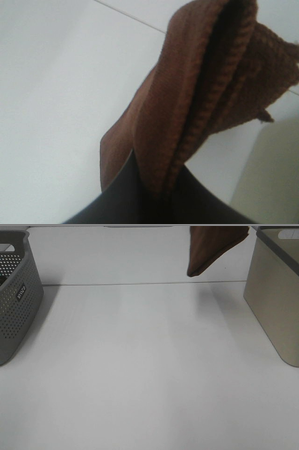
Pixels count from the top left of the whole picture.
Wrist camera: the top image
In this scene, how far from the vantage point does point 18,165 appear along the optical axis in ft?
1.313

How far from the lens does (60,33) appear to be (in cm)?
44.9

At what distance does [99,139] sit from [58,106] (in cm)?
9.7

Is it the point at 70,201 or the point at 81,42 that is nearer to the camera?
the point at 70,201

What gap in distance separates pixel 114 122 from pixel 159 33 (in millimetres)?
191

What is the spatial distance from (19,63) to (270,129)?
1.547 feet

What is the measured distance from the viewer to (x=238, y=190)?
1.317ft

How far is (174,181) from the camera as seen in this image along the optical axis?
0.084m

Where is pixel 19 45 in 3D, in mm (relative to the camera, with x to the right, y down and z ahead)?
(-244, -110, 442)

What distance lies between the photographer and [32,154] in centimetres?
40.4

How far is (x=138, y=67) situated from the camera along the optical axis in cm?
44.1

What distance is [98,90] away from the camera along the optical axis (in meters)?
0.430

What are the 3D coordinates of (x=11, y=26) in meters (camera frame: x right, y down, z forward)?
(-0.262, -0.149, 0.450)

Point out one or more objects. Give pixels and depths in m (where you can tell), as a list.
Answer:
- beige basket wall (275,173): 0.404 m
- towel (196,93)

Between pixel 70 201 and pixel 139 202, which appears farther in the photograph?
pixel 70 201

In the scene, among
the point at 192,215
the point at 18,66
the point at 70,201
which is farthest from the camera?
the point at 18,66

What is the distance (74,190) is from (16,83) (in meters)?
0.218

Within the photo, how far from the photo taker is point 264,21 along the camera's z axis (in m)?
0.465
